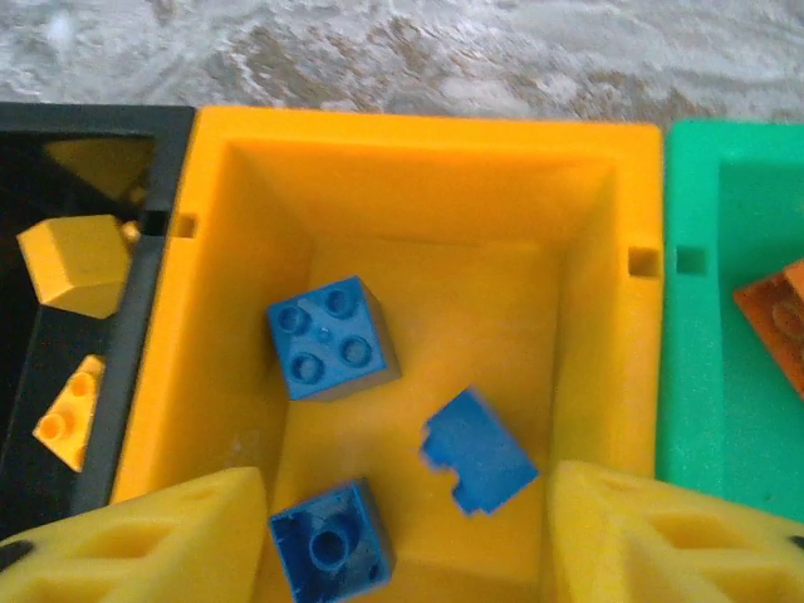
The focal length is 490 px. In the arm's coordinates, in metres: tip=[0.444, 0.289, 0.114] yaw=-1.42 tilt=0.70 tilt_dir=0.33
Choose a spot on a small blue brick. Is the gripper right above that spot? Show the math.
Small blue brick: pixel (470, 442)
Going straight down, the gripper lands at: (439, 463)
Gap right in the picture ≈ 0.009 m
Gap up in the picture ≈ 0.006 m
Picture right, in the arm's axes = (cos(yaw), sin(yaw)) = (cos(-1.42), sin(-1.42)) = (0.150, -0.989)
Picture up, in the arm's axes = (-sin(yaw), cos(yaw)) = (0.989, 0.150)
Move = gap right * picture right + gap up * picture up = 0.009 * (0.150, -0.989) + 0.006 * (0.989, 0.150) = (0.007, -0.008) m
Goal = tip + move = (0.444, 0.289) + (0.007, -0.008) = (0.451, 0.281) m
Distance to move = sqrt(0.007^2 + (-0.008)^2) = 0.011 m
Lined up (within 0.02 m)? 0.011 < 0.02, so yes
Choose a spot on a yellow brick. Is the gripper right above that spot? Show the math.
Yellow brick: pixel (77, 256)
Going straight down, the gripper lands at: (439, 463)
Gap right in the picture ≈ -0.134 m
Gap up in the picture ≈ 0.075 m
Picture right, in the arm's axes = (cos(yaw), sin(yaw)) = (cos(-1.42), sin(-1.42)) = (0.150, -0.989)
Picture up, in the arm's axes = (-sin(yaw), cos(yaw)) = (0.989, 0.150)
Move = gap right * picture right + gap up * picture up = -0.134 * (0.150, -0.989) + 0.075 * (0.989, 0.150) = (0.054, 0.144) m
Goal = tip + move = (0.444, 0.289) + (0.054, 0.144) = (0.498, 0.433) m
Distance to move = sqrt(0.054^2 + 0.144^2) = 0.154 m
Lined up (within 0.02 m)? 0.154 >= 0.02, so no
